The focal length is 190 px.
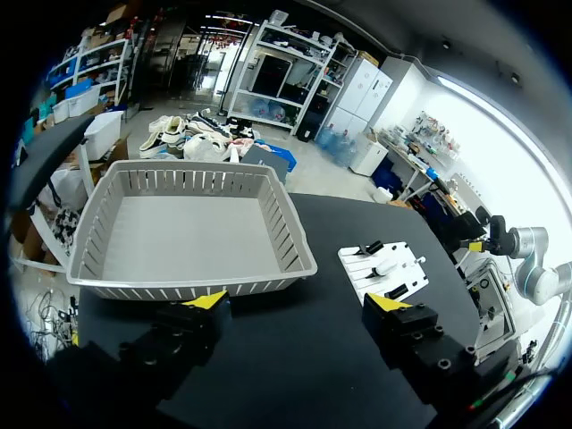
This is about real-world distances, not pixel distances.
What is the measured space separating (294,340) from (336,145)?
314.5cm

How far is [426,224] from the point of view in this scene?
784 mm

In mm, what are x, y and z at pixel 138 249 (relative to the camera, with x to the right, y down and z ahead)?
(-260, 40, 220)

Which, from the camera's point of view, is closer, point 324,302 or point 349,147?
point 324,302

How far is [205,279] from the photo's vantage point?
0.249m

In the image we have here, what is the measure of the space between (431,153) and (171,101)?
4960 mm

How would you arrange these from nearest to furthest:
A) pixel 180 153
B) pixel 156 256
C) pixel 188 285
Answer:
pixel 188 285 → pixel 156 256 → pixel 180 153

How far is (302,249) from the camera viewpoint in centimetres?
26.7

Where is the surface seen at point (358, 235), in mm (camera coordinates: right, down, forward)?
(154, 27, 472)

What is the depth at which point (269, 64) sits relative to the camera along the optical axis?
1.987 meters

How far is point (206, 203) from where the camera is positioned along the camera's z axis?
0.345 meters

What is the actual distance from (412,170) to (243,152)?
3.073 metres

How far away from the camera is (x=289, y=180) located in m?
2.019

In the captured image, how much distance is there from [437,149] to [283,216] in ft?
11.797

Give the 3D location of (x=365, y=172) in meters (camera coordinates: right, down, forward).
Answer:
(1.128, -0.882, 2.968)

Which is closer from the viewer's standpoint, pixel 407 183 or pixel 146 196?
pixel 146 196

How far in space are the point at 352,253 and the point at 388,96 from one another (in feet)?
12.402

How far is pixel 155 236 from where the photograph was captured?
0.252 m

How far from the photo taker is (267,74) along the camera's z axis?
2103 millimetres

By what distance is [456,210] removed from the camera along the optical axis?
189.0 cm

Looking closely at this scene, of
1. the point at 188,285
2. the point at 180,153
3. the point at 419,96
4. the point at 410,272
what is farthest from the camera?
the point at 419,96

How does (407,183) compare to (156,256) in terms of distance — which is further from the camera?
(407,183)

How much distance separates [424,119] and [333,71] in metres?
1.954
